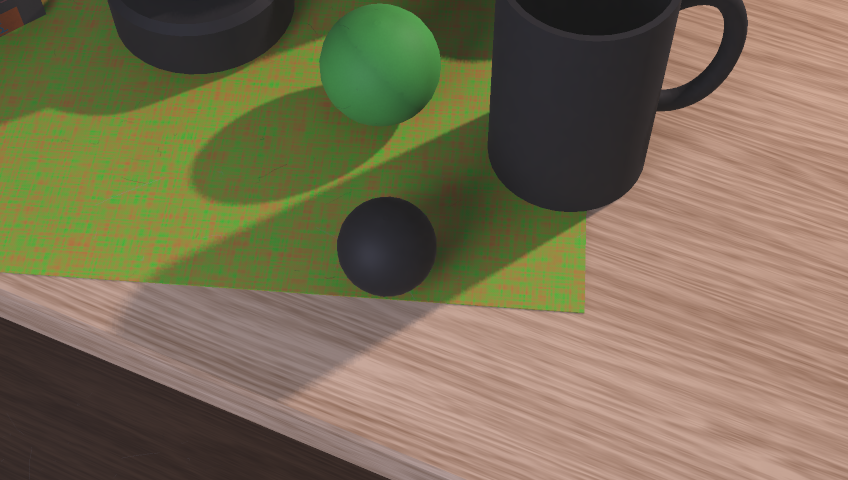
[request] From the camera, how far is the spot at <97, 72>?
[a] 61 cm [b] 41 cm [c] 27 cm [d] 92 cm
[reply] a
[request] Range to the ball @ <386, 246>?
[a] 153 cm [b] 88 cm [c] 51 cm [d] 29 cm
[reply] c
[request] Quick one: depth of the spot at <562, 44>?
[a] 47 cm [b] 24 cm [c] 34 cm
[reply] a
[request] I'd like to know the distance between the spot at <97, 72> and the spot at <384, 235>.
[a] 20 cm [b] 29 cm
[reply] a
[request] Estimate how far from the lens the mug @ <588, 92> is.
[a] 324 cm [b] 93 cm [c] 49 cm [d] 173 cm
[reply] c
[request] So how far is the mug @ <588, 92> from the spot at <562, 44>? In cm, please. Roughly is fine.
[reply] 3 cm.
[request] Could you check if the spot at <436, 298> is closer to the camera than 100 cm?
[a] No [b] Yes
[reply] b
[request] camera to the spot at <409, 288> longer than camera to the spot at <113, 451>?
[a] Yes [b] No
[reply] b
